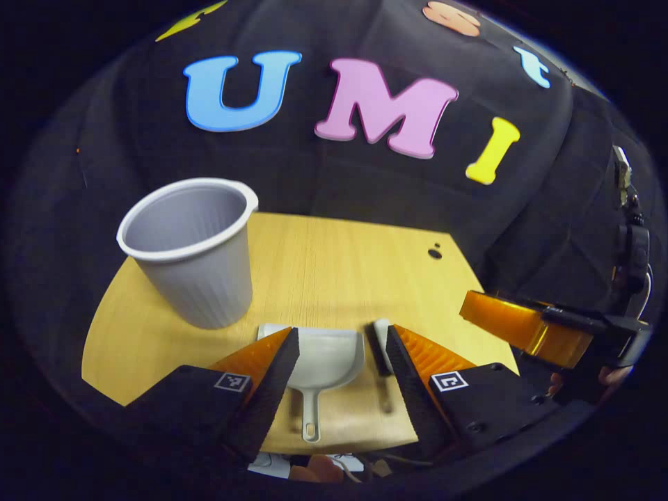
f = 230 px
The surface at [425, 258] is how far from the camera?
55.6 cm
The surface at [210, 376] or the desk seen at [338, 264]: which one is farther away from the camera?
the desk seen at [338, 264]
Camera-to-surface at [260, 145] range?
37.0 cm
Need depth of the surface at [442, 167] from the camera.
44.4 cm
When you look at this picture and think about how far things are from the camera, which would you say is nearer, the surface at [422, 405] or the surface at [340, 168]?
the surface at [422, 405]
What is the direct line distance between the surface at [425, 258] and the desk seen at [338, 264]?
24.4 cm
